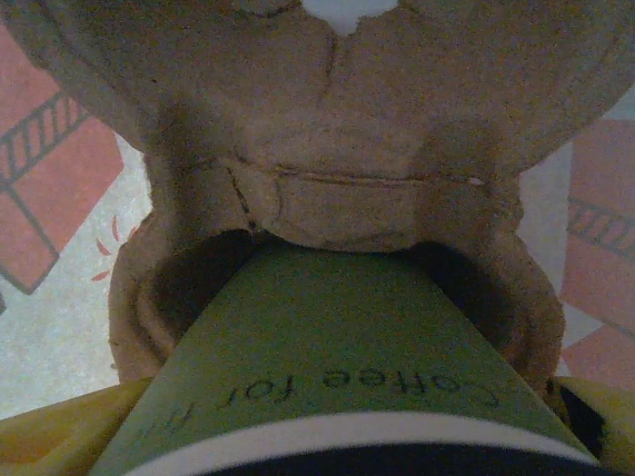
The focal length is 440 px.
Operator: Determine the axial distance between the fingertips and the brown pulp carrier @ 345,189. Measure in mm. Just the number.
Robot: 14
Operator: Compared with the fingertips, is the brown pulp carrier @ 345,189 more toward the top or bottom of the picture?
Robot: top
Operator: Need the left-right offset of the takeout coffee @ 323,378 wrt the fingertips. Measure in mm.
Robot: left by 5
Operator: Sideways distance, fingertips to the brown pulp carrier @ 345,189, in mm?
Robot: left by 3
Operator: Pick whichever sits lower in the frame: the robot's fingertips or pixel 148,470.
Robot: pixel 148,470
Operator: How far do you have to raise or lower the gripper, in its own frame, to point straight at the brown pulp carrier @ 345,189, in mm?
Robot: up by 42
